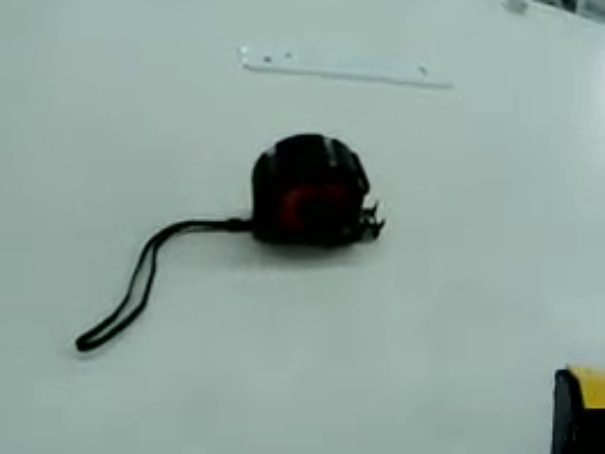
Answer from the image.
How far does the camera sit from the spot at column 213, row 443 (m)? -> 0.270 m
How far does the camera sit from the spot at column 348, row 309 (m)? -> 0.360 m
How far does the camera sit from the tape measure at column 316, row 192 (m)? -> 0.347 m
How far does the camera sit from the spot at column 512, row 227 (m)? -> 0.464 m
